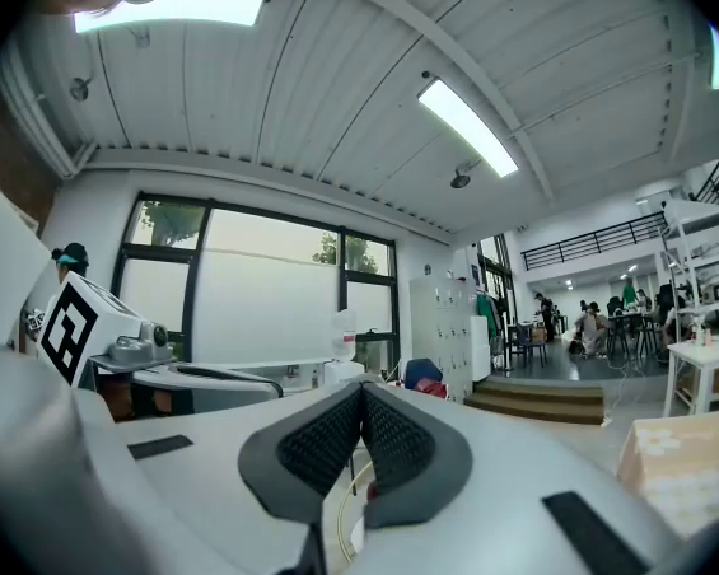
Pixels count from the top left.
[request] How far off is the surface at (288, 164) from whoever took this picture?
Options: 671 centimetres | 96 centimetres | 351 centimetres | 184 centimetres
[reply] 184 centimetres
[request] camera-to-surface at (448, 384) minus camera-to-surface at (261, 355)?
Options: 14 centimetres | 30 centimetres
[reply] 30 centimetres
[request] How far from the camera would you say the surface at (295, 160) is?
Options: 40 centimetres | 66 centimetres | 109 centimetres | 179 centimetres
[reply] 179 centimetres
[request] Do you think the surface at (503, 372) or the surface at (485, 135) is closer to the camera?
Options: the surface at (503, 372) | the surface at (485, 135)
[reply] the surface at (485, 135)
